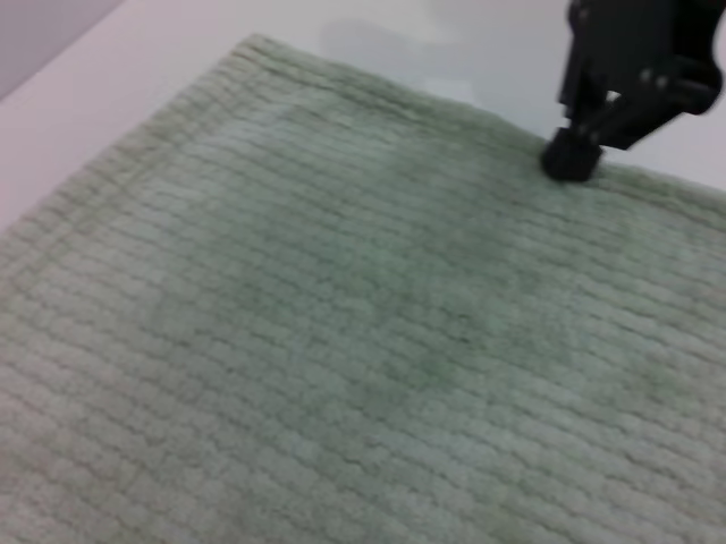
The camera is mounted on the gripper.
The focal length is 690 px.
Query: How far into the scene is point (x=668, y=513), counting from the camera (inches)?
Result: around 9.0 in
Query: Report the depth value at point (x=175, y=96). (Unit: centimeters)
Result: around 34.1 cm
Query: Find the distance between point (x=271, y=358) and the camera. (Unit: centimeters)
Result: around 25.8 cm
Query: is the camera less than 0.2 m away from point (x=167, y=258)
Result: nope
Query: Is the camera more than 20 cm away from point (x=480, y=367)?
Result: yep
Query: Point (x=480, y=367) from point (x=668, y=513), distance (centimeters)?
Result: around 7.7 cm
